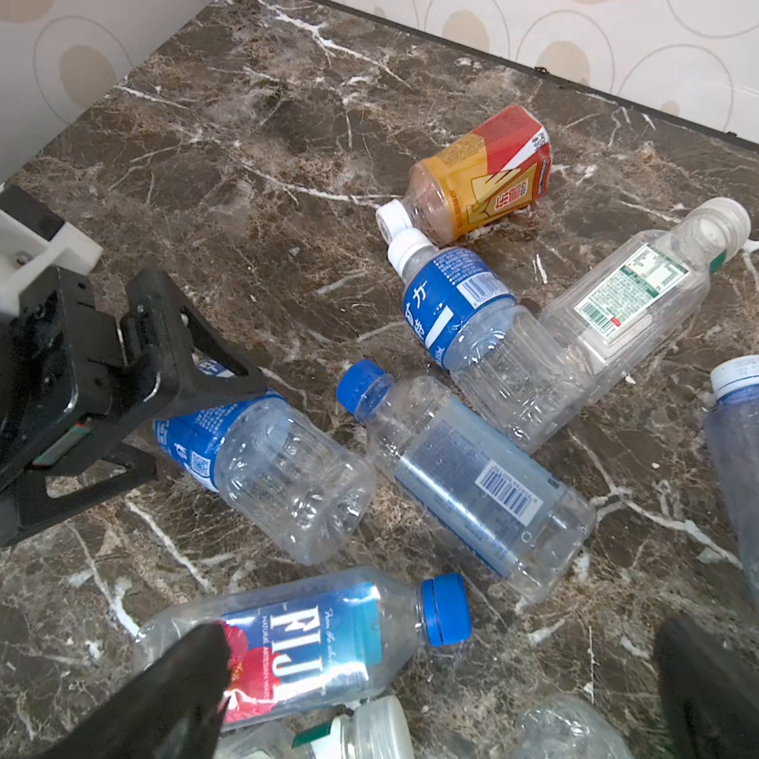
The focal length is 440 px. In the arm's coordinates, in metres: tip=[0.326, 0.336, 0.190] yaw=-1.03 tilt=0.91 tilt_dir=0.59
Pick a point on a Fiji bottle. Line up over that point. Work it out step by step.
Fiji bottle: pixel (290, 650)
Going straight down, the gripper lands at: (457, 627)
Offset right in the image ~ -0.076 m
Offset up in the image ~ -0.009 m
Image right, in the arm's axes = (cos(yaw), sin(yaw)) = (cos(-1.03), sin(-1.03)) = (0.515, -0.857)
Image up, in the arm's axes = (-sin(yaw), cos(yaw)) = (0.857, 0.515)
Move = offset right * image right + offset up * image up = -0.076 * (0.515, -0.857) + (-0.009) * (0.857, 0.515) = (-0.047, 0.060) m
New position = tip + move = (0.326, 0.336) + (-0.047, 0.060) = (0.279, 0.396) m
Distance to move = sqrt((-0.047)**2 + 0.060**2) = 0.076 m
Lined up already (within 0.02 m)? 0.076 >= 0.02, so no
